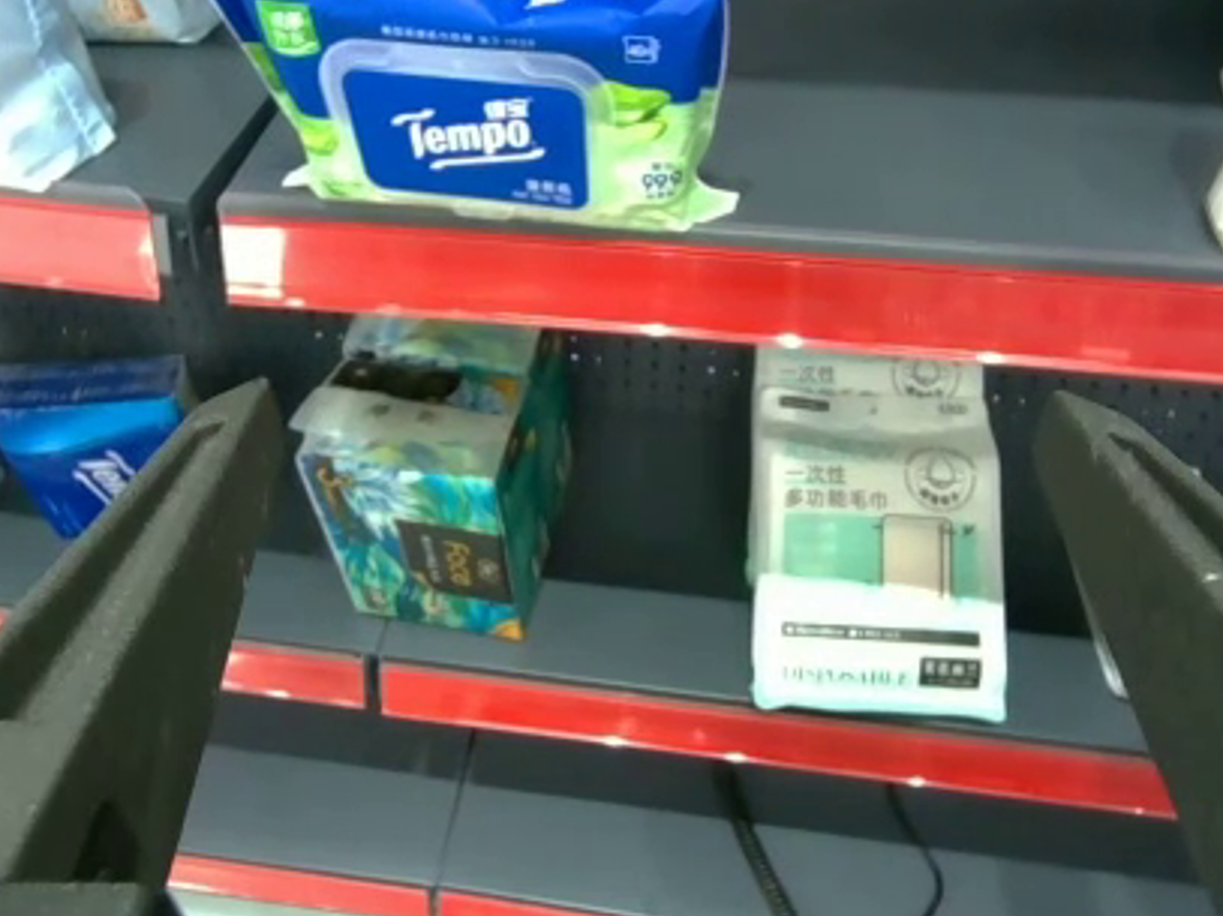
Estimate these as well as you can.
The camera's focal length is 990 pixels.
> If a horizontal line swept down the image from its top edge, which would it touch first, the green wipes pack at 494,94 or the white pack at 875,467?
the green wipes pack
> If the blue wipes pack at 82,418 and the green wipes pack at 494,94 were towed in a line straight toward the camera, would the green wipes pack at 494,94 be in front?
yes
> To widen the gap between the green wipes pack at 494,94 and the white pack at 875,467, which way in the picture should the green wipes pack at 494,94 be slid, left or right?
left
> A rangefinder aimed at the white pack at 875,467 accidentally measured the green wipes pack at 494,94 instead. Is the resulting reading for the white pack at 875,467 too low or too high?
too low
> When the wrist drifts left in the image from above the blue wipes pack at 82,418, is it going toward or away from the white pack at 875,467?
away from
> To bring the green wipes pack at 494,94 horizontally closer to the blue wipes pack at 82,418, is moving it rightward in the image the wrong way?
yes
